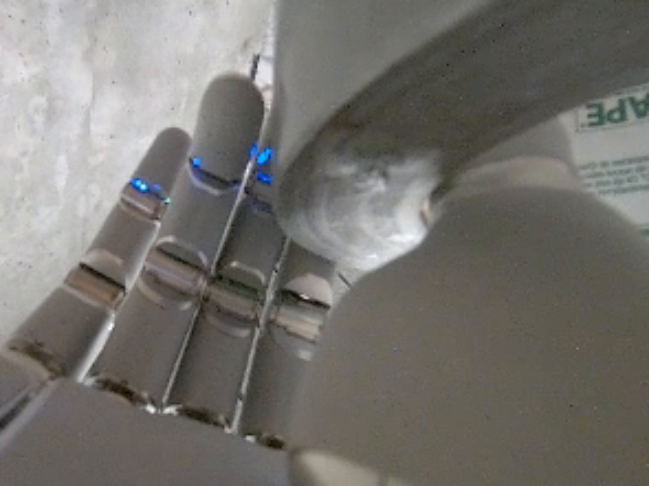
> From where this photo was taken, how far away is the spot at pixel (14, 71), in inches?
It's about 24.5 in away.
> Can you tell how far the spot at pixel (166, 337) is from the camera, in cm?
Approximately 10.2 cm.
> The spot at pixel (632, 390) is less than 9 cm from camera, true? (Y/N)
Y
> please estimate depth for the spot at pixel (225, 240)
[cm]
I'd estimate 12.2 cm.
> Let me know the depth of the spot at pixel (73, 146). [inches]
Somewhere near 30.6 in.
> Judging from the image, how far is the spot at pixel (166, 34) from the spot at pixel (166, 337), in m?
Just about 0.803 m.
